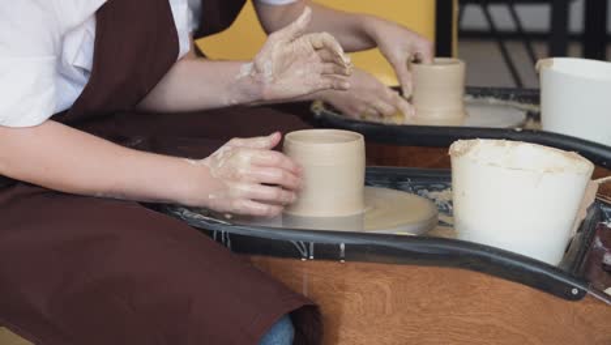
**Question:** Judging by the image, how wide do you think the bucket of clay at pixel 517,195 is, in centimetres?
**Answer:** It measures about 18.5 cm.

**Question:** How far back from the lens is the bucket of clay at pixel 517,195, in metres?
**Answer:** It's 2.033 m away.

